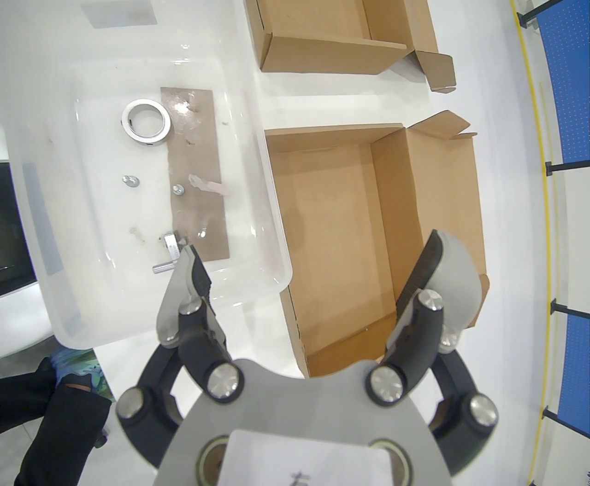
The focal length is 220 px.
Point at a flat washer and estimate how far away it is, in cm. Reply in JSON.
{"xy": [132, 181], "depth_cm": 23.5}
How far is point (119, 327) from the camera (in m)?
0.180
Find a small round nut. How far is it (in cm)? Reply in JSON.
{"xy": [177, 188], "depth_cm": 25.7}
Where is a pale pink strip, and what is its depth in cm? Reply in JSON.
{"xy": [207, 184], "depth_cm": 27.6}
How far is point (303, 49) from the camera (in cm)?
26.6
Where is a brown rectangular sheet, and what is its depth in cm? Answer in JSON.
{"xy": [196, 170], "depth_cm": 27.0}
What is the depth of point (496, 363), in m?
1.883
